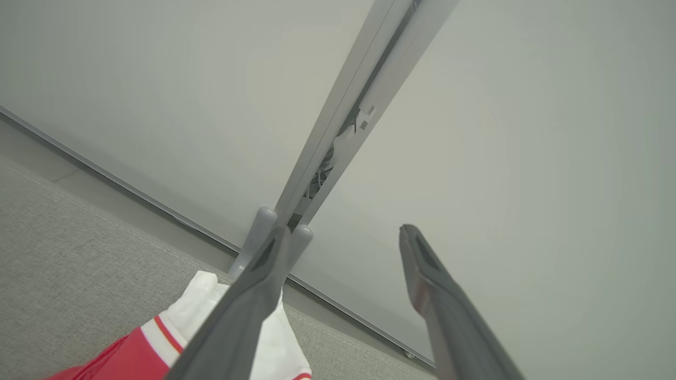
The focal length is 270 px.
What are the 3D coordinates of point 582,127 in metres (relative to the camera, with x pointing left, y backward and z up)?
(-0.278, -0.306, 0.072)

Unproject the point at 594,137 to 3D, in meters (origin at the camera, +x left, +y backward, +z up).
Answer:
(-0.293, -0.306, 0.061)

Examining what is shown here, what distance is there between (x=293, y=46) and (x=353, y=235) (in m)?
0.319

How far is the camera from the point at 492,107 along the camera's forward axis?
1.088 ft

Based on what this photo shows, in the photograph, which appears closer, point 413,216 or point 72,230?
point 72,230

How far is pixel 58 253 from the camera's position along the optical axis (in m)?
0.201

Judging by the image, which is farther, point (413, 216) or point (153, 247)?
point (413, 216)

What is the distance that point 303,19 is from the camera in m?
0.350

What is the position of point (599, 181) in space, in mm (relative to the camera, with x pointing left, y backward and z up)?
(-320, -324, 11)

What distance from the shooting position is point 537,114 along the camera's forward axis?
318 mm

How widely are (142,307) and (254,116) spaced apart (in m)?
0.314

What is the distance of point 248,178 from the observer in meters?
0.492

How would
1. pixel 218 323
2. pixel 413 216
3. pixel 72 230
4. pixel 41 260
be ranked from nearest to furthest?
1. pixel 218 323
2. pixel 41 260
3. pixel 72 230
4. pixel 413 216

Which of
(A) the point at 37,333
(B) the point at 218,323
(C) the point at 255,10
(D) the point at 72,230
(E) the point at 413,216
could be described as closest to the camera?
(B) the point at 218,323

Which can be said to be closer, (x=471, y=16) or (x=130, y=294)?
(x=130, y=294)

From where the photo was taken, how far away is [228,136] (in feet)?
1.520

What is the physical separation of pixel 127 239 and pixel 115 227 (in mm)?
17

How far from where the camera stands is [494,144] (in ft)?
1.151

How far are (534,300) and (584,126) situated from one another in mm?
297

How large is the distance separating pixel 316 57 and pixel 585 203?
397 millimetres

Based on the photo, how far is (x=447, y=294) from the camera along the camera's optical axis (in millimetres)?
71

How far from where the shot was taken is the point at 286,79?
397mm

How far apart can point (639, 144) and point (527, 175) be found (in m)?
0.114
